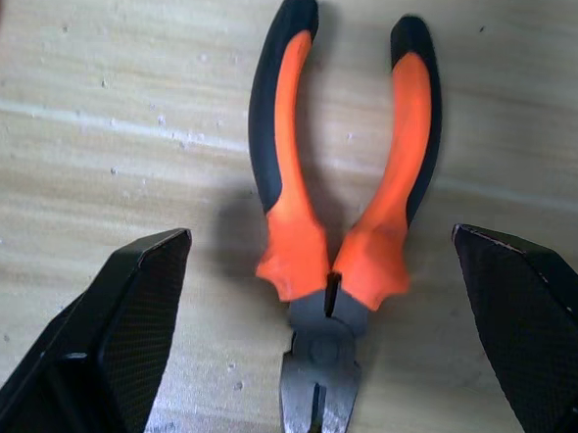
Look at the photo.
Prompt: Which one is closer up, point (498, 252) or point (248, 90)?
Response: point (498, 252)

Prompt: What distance is point (555, 124) from the camera at (cm)?
Response: 13.6cm

Prompt: Let me check the distance from the orange-and-black pliers near (338, 264) to point (517, 173). (in cm)
Response: 7.5cm

Prompt: Point (289, 61) vs point (517, 173): is the first one nearer the camera?
Response: yes

Prompt: The orange-and-black pliers near (338, 264): less than 20cm from camera?
Response: yes

Prompt: Please report the distance between the lens and point (63, 30). (in cm)
Response: 12.6cm

Prompt: Estimate the camera's range to point (65, 168). (in cm)
Response: 12.1cm

